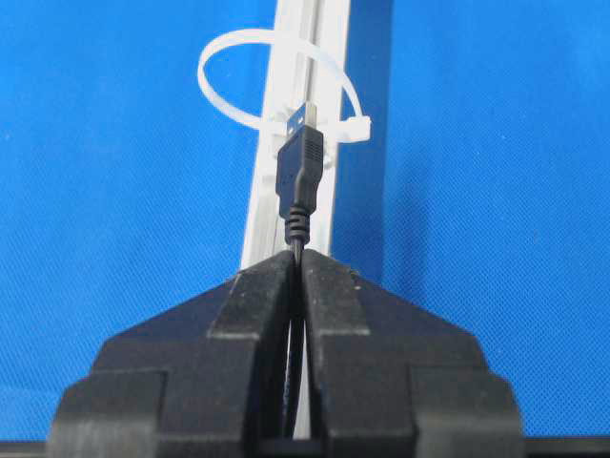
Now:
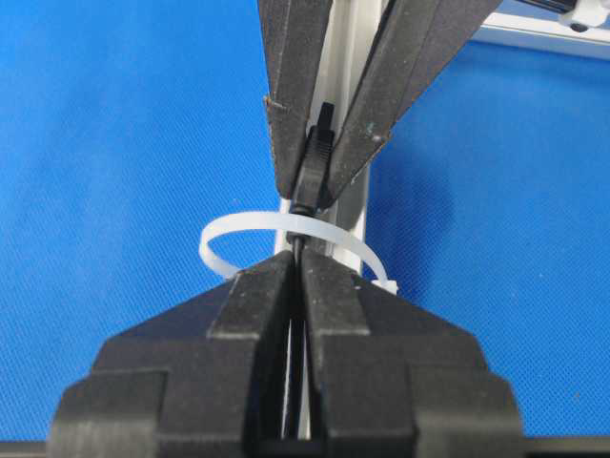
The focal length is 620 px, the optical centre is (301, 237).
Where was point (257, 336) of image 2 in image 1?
on the gripper
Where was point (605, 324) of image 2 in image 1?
[559, 177]
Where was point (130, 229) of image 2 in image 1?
[137, 100]
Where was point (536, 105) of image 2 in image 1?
out of view
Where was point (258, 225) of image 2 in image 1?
[248, 39]
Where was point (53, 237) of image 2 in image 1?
[70, 106]
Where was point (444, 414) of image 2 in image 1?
on the gripper
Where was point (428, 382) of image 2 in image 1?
on the gripper
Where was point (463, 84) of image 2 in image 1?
out of view
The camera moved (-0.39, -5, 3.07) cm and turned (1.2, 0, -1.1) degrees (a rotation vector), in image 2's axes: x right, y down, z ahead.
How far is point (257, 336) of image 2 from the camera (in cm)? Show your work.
Match in image 1: it moves with the camera, so can't triangulate
Estimated depth ≈ 10.0 cm
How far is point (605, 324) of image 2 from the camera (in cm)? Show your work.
Match in image 1: (559, 177)
Lens distortion: small
Without the rotation = (559, 177) rotated by (-1.2, 0, 1.1) degrees = (560, 195)
Shift in y = 195 - 324 = -129 px
Pixels from centre = 195 - 237 = -42 px
Depth = (focal length * move down - pixels from centre * move ahead) / shift = (620 * (-5) - (-42) * 3.07) / (-129) = (-3100 - (-128.94)) / (-129) = -2971.06 / (-129) = 23.0 cm
